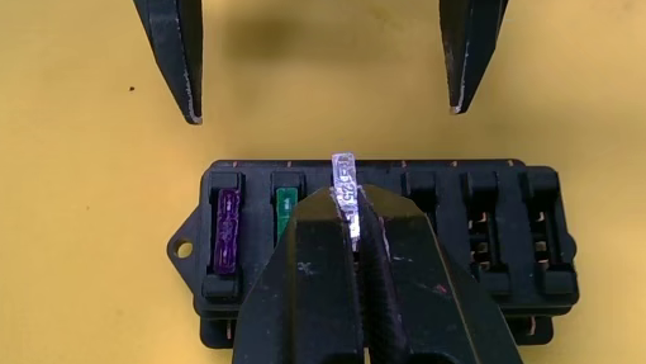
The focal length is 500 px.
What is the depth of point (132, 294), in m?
0.141
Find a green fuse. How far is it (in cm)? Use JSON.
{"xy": [284, 195], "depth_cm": 12.2}
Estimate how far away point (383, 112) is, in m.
0.161
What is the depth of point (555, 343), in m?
0.139
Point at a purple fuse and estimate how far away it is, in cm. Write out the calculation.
Location: (224, 255)
Edge pixels: (224, 274), (229, 190)
Size in pixels = √((229 - 224)² + (274 - 190)²) = 84 px
Physical size ≈ 2.0 cm
Distance = focal length × physical size / size in pixels = 500 × 2.0 / 84 = 11.9 cm
